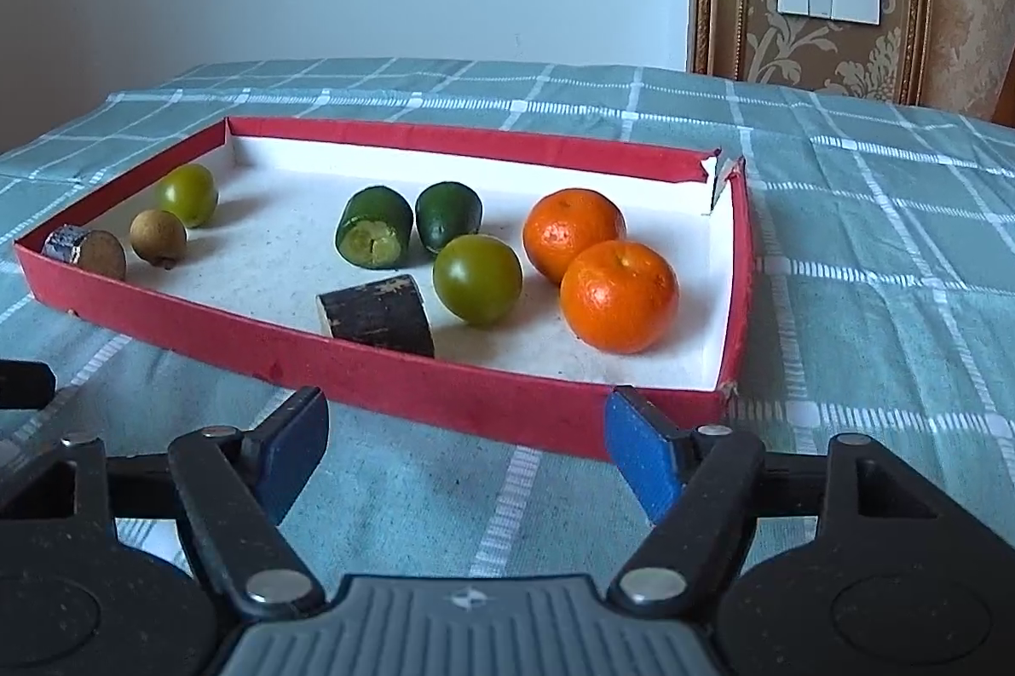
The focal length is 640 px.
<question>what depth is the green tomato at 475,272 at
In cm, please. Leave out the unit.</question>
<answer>24.3</answer>
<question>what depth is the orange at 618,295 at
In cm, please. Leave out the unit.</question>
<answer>22.1</answer>
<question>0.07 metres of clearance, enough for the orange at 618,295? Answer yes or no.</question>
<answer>yes</answer>
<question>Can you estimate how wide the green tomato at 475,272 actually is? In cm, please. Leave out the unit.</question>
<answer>3.5</answer>
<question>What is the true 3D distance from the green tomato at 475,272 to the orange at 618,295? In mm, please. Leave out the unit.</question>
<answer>55</answer>
